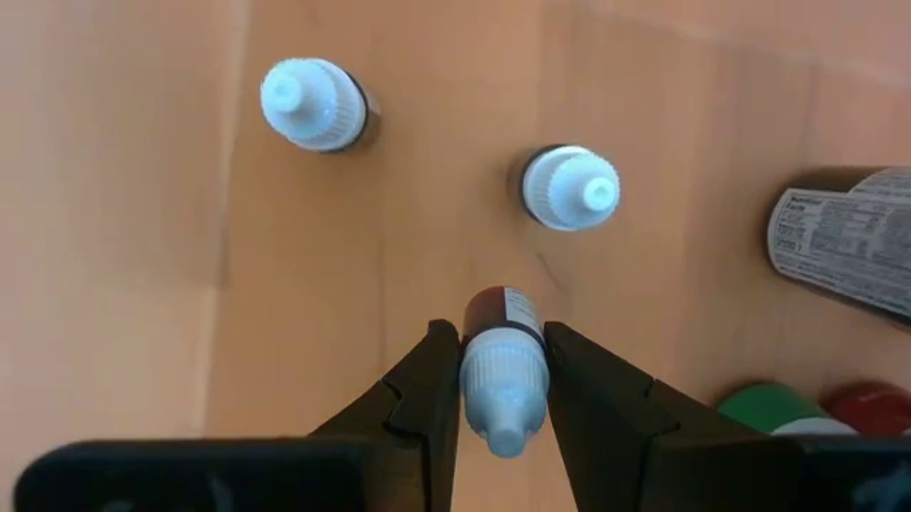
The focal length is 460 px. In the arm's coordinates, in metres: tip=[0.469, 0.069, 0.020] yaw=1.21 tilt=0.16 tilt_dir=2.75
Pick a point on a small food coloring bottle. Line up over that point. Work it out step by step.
Small food coloring bottle: at (501, 373)
Where the gripper would land: (501, 336)
Error right in the picture ≈ -0.003 m
Error up in the picture ≈ 0.001 m
Picture right, in the arm's axes = (cos(yaw), sin(yaw)) = (cos(1.21), sin(1.21)) = (0.353, 0.936)
Picture up, in the arm's axes = (-sin(yaw), cos(yaw)) = (-0.936, 0.353)
Move = error right × picture right + error up × picture up = -0.003 × (0.353, 0.936) + 0.001 × (-0.936, 0.353) = (-0.002, -0.002) m
New position = tip + move = (0.469, 0.069) + (-0.002, -0.002) = (0.467, 0.067) m
Distance to move = √((-0.002)² + (-0.002)²) = 0.003 m
Lined up already (within 0.02 m)? 0.003 < 0.02, so yes
